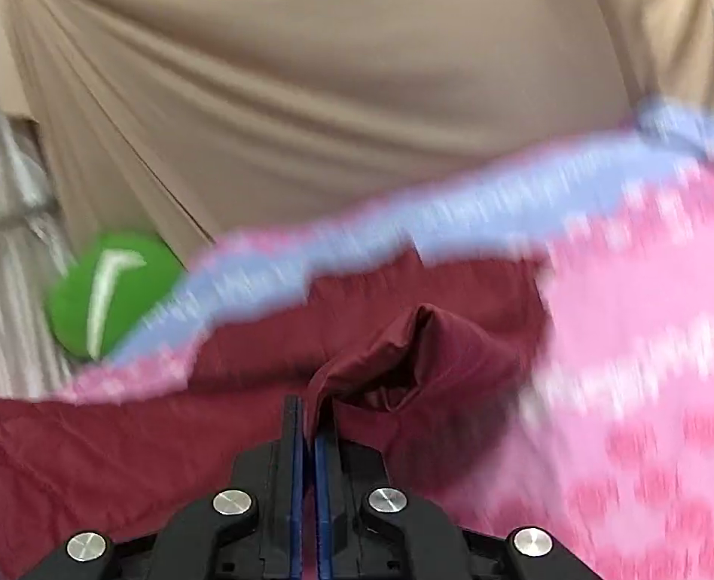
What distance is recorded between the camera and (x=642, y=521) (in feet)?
0.71

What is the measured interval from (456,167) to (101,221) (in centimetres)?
90.6

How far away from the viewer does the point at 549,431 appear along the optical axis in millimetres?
322

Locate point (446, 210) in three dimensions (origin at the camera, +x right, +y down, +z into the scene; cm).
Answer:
(16.2, -14.2, 82.3)

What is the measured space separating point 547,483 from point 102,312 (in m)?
1.04

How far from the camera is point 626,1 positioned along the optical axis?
564 mm

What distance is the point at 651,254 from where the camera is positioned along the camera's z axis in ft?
1.53

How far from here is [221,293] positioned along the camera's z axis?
1.01 meters

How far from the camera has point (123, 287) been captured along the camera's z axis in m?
1.03

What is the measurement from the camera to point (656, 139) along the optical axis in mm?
600

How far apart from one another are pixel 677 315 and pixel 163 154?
1.04 meters

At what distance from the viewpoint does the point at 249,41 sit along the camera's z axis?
2.595 ft

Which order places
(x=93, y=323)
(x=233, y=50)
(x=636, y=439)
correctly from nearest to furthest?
1. (x=636, y=439)
2. (x=233, y=50)
3. (x=93, y=323)

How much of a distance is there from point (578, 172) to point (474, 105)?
0.743ft

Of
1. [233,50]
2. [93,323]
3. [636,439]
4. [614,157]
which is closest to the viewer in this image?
[636,439]

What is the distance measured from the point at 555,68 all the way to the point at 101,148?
3.412 ft

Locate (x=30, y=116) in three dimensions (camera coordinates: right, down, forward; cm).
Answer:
(-83.1, -45.9, 92.5)

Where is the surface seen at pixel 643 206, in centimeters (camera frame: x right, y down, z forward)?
(39.1, -11.1, 53.7)

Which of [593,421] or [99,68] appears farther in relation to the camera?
[99,68]

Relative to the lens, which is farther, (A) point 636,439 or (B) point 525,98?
(B) point 525,98

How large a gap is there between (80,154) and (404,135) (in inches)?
32.19

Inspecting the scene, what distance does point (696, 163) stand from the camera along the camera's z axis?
0.51m

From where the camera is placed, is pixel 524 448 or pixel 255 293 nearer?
pixel 524 448
